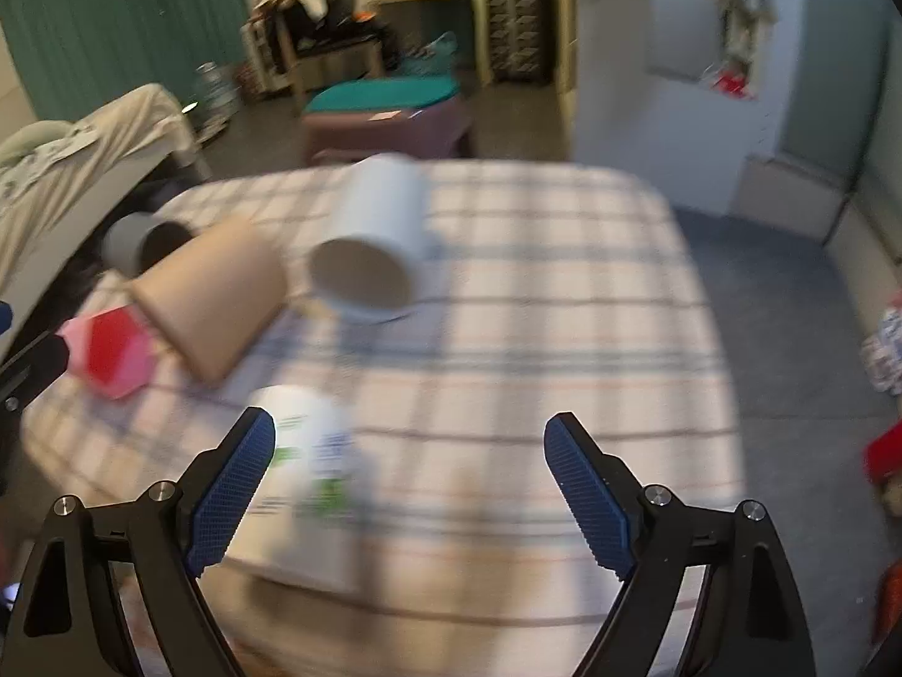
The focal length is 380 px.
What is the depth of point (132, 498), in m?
0.179
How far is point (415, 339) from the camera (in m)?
0.234
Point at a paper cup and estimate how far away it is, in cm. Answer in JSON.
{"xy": [367, 260], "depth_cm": 21.1}
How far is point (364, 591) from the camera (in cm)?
14.2
